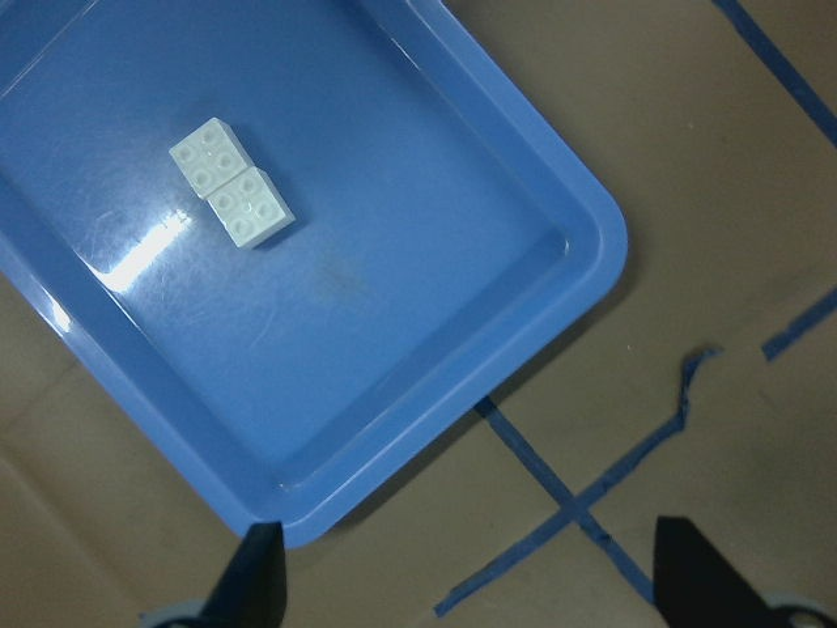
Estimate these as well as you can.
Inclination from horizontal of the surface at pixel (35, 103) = 0 deg
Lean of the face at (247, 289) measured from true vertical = 90 deg
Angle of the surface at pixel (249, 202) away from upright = 89 deg
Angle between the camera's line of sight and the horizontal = 84 deg
